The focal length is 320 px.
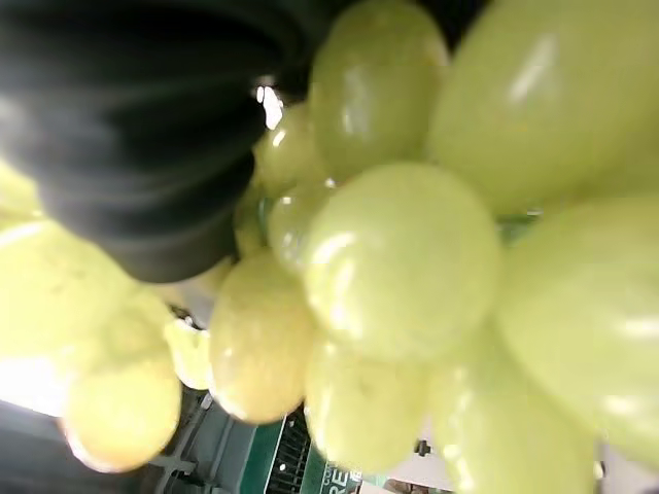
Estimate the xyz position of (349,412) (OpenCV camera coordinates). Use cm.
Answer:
(0.8, 3.3, 7.2)

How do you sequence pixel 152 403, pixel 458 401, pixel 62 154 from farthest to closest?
pixel 152 403 → pixel 458 401 → pixel 62 154

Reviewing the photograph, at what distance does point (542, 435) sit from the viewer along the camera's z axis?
6.4cm

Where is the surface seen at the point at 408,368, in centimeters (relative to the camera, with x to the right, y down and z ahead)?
(2.0, 2.3, 7.0)

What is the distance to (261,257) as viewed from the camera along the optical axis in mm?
84

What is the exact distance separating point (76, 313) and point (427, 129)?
3.63 inches

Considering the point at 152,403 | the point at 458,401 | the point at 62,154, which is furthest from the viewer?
the point at 152,403

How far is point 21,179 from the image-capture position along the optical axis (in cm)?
7.3

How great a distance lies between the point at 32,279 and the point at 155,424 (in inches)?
2.01

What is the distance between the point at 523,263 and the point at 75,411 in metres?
0.108

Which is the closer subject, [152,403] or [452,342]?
[452,342]

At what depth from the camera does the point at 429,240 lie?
2.03 inches

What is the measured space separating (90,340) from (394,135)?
0.091m

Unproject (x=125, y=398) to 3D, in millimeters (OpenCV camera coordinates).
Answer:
(-52, 37, 89)

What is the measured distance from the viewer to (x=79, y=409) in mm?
83

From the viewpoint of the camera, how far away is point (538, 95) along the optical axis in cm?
4.7

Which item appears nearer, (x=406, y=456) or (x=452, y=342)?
(x=452, y=342)

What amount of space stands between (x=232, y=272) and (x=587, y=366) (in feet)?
0.239

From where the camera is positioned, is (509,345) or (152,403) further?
(152,403)

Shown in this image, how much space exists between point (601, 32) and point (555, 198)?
0.025m

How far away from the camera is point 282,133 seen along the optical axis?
85mm

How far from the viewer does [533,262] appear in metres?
0.057

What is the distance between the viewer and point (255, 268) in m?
0.082
